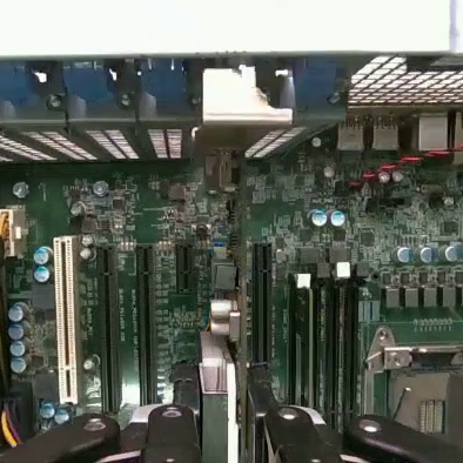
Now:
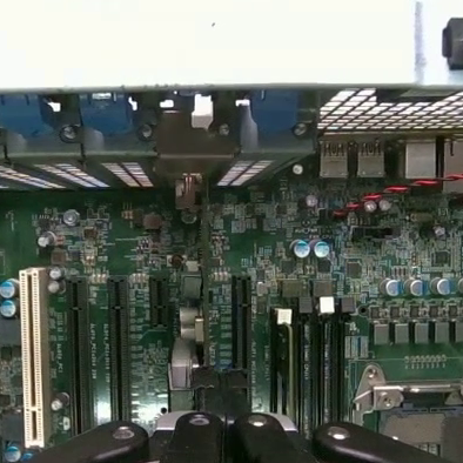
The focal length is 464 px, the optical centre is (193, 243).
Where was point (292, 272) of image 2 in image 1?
[309, 240]
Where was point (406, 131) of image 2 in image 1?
[420, 105]
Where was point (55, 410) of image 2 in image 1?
[87, 369]
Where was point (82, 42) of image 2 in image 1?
[163, 13]
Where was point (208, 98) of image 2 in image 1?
[252, 68]
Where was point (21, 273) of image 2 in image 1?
[55, 240]
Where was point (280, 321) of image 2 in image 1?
[299, 285]
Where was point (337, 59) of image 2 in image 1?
[382, 29]
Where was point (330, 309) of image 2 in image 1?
[347, 274]
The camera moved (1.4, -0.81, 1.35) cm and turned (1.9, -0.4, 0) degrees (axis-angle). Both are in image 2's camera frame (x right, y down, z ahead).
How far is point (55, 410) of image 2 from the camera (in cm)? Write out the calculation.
Match in image 1: (87, 369)
Lens distortion: small
Corrected for the turn = (87, 369) rotated by (-1.9, 0.4, 0) degrees = (89, 385)
Shift in x = 89 − 55 = 34 px
Pixels from centre = 89 − 193 = -104 px
Depth = (focal length × move right − pixels from centre × move ahead) / shift = (464 × 1.4 − (-104) × 1.35) / 34 = (649.6 − (-140.4)) / 34 = 790 / 34 = 23.2 cm
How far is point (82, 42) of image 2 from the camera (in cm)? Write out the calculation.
Match in image 1: (163, 13)
Lens distortion: small
Corrected for the turn = (163, 13) rotated by (-1.9, 0.4, 0) degrees = (167, 32)
Shift in x = 167 − 82 = 85 px
Pixels from centre = 167 − 193 = -26 px
Depth = (focal length × move right − pixels from centre × move ahead) / shift = (464 × 1.4 − (-26) × 1.35) / 85 = (649.6 − (-35.1)) / 85 = 684.7 / 85 = 8.1 cm
